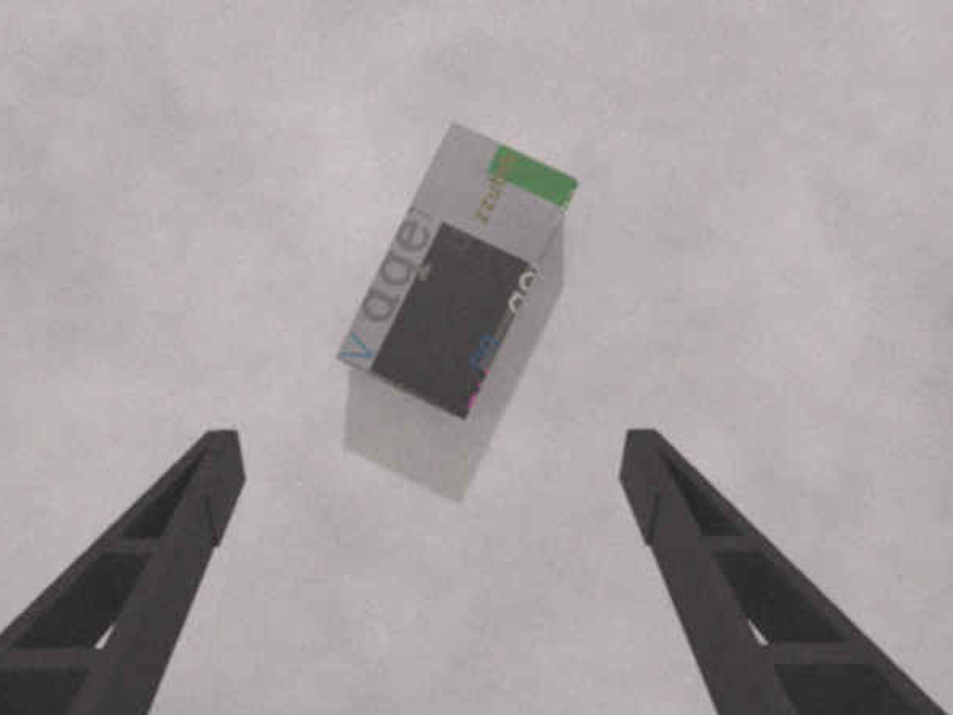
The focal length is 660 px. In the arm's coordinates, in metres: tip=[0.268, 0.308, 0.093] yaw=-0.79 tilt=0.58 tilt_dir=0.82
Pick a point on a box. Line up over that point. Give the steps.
Box: pixel (457, 270)
Where the gripper would land: (440, 443)
Error right in the picture: about 0.005 m
Error up in the picture: about 0.046 m
Picture right, in the arm's axes = (cos(yaw), sin(yaw)) = (cos(-0.79), sin(-0.79)) = (0.704, -0.710)
Picture up, in the arm's axes = (-sin(yaw), cos(yaw)) = (0.710, 0.704)
Move = error right * picture right + error up * picture up = 0.005 * (0.704, -0.710) + 0.046 * (0.710, 0.704) = (0.036, 0.029) m
Goal = tip + move = (0.268, 0.308) + (0.036, 0.029) = (0.304, 0.337) m
Length of the move = sqrt(0.036^2 + 0.029^2) = 0.046 m
Already lined up (within 0.02 m)? 0.046 >= 0.02, so no
